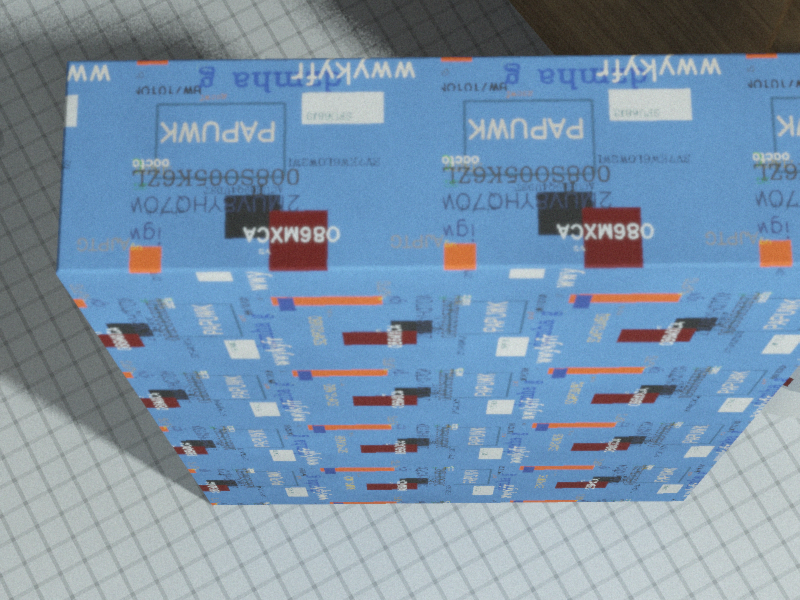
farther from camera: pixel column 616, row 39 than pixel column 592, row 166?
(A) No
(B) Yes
(B) Yes
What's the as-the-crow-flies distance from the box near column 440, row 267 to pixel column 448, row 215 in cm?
1.2 centimeters
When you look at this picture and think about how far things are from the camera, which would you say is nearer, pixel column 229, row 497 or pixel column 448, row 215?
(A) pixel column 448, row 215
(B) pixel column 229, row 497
(A) pixel column 448, row 215
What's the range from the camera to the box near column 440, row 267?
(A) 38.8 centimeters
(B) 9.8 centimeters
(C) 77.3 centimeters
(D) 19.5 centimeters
(A) 38.8 centimeters
